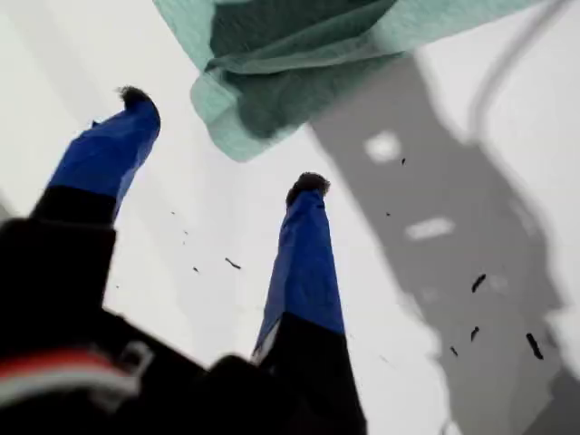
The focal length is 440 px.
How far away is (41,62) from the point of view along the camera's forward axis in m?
0.23

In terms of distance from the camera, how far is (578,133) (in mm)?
151

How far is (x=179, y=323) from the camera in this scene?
31.3cm

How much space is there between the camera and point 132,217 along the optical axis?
10.72 inches

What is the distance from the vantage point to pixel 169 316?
314 millimetres

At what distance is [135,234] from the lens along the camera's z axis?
280 mm

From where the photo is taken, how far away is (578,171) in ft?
0.51
